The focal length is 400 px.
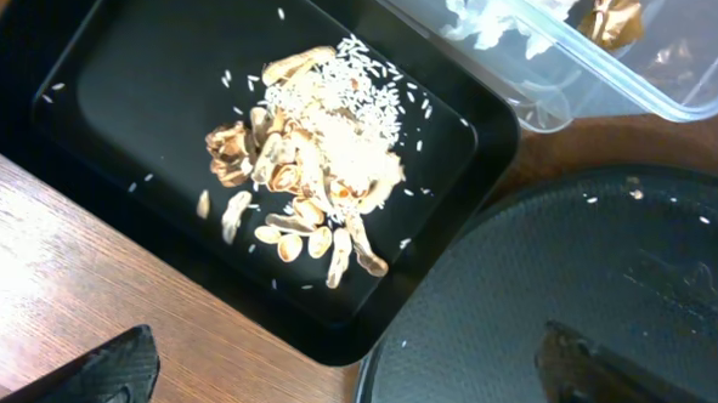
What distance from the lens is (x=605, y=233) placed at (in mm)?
278

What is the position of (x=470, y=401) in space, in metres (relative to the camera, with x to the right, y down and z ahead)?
(0.081, 0.146, 0.286)

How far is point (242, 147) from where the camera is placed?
0.768 ft

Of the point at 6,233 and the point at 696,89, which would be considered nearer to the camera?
the point at 696,89

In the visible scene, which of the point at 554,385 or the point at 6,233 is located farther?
the point at 6,233

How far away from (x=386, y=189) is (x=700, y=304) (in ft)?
0.803

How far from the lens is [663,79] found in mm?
195

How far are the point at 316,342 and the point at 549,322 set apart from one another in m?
0.167

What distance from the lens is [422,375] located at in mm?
281

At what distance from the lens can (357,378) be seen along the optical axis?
0.275 meters

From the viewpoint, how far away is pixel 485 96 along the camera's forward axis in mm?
231

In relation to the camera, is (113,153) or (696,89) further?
(113,153)

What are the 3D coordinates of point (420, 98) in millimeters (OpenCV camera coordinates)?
(41, -68, 262)

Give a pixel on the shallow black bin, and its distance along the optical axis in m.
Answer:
(83,120), 0.249 m

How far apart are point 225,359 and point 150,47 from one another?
0.215m

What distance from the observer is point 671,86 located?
181 millimetres

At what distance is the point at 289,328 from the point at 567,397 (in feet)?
0.629

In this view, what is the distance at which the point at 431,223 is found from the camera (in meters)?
0.264
